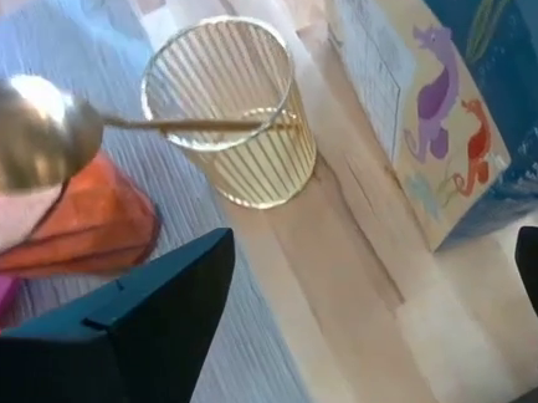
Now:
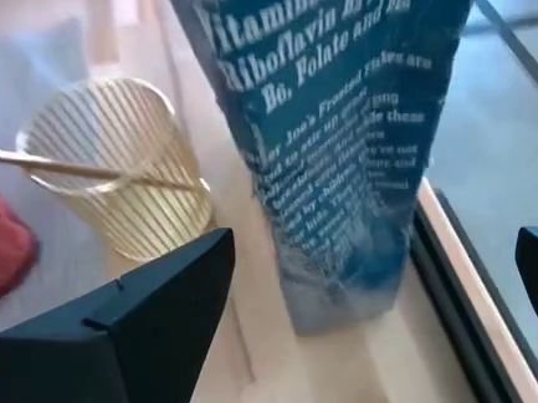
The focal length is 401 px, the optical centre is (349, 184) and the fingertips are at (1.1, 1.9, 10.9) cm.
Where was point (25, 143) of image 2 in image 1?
[146, 101]
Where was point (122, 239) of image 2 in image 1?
[241, 188]
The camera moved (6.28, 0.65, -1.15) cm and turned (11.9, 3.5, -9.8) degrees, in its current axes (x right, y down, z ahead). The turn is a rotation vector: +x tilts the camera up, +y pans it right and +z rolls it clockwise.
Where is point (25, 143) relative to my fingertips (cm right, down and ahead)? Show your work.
Match in image 1: (146, 101)
Lens distortion: small
Corrected for the turn = (146, 101) rotated by (-11.9, -3.5, 9.8) degrees = (131, 149)
Disparity in x = 131 - 25 = 106 px
Pixels from centre = 131 - 349 = -218 px
Depth = (focal length * move right - pixels from centre * move ahead) / disparity = (401 * 6.28 - (-218) * (-1.15)) / 106 = (2518.28 - 250.7) / 106 = 2267.58 / 106 = 21.4 cm
Right of the camera: about -17.5 cm
Down from the camera: about -2.2 cm
Offset = (right, down, depth) - fingertips = (-17.5, -2.2, 21.4) - (1.1, 1.9, 10.9) = (-18.6, -4.1, 10.5) cm
Would the fingertips close on that exact spot? no
